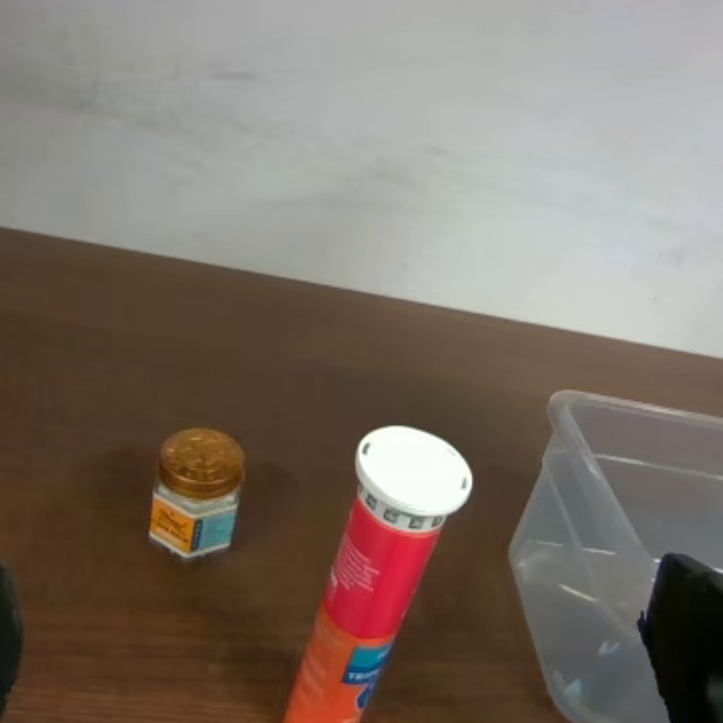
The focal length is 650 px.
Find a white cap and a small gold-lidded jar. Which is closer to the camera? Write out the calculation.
White cap: at (410, 468), depth ≈ 18.2 cm
Small gold-lidded jar: at (201, 454), depth ≈ 30.0 cm
Depths: 18.2 < 30.0
Answer: white cap
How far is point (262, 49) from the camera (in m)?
0.53
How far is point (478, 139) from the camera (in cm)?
57.7
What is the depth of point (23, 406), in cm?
38.6
